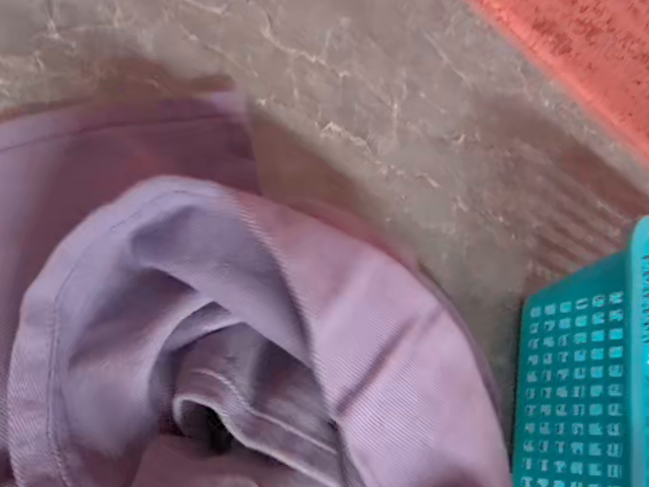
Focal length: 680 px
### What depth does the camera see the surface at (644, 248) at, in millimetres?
450

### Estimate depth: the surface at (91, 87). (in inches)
12.8

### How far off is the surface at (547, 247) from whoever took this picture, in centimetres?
55.5

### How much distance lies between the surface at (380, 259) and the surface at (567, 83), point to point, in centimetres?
39.6

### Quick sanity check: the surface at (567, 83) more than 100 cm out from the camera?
No

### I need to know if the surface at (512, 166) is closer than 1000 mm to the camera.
Yes

